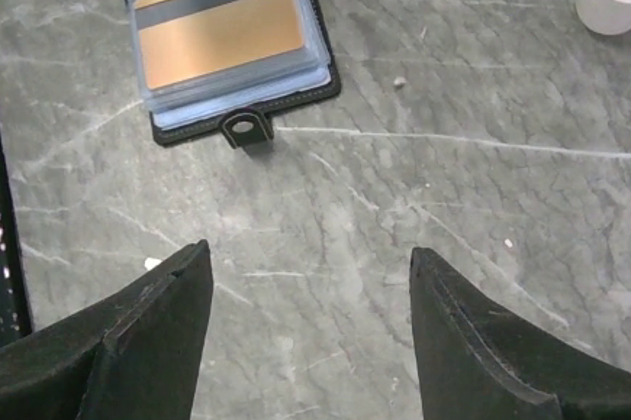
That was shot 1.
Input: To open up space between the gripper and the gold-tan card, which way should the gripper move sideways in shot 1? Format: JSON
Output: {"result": "right"}
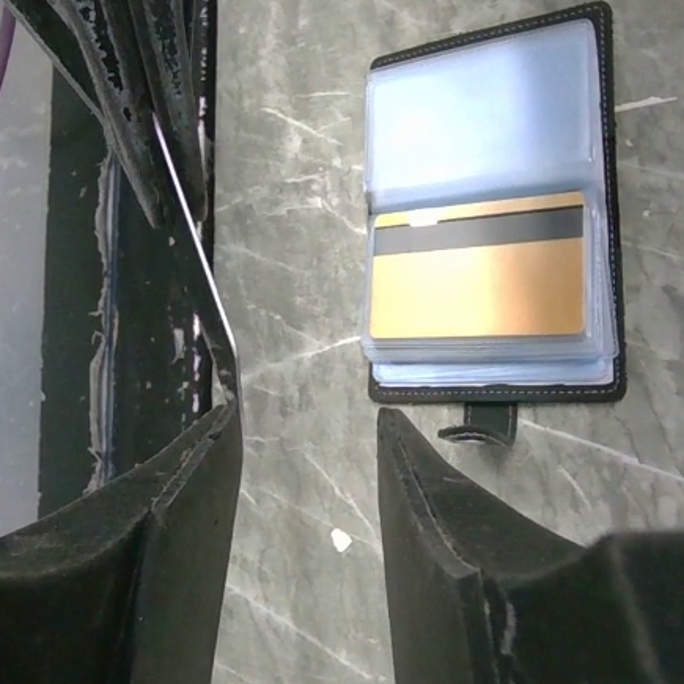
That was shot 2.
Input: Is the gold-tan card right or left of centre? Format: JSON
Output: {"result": "right"}
